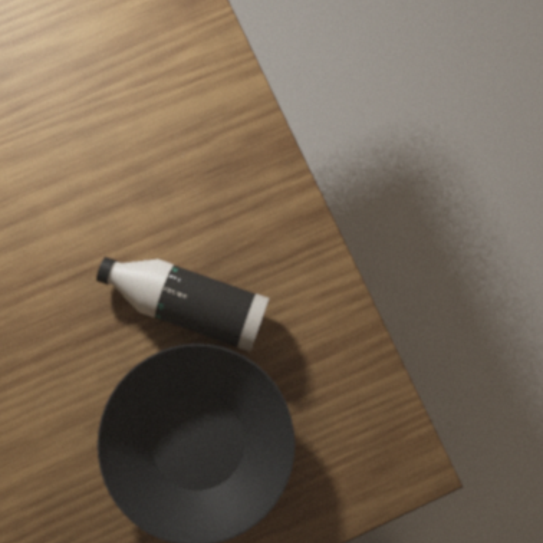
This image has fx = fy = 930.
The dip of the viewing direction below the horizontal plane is 79°.
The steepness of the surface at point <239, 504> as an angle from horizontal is 46°.
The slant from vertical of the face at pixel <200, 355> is 39°.
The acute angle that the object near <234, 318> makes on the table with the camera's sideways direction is 19°.
